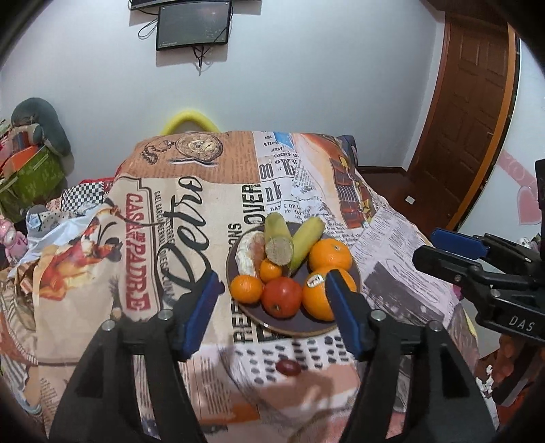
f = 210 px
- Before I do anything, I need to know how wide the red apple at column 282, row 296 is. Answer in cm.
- The red apple at column 282, row 296: about 4.5 centimetres.
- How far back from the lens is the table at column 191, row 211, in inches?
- The camera is 14.0 inches from the table at column 191, row 211.
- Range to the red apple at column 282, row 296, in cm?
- Somewhere near 21.8 centimetres.
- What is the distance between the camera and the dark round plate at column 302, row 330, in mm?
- 217 millimetres, roughly.
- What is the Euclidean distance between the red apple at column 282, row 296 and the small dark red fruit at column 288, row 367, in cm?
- I'd say 8.2 centimetres.
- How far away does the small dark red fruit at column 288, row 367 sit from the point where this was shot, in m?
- I'd estimate 0.182 metres.
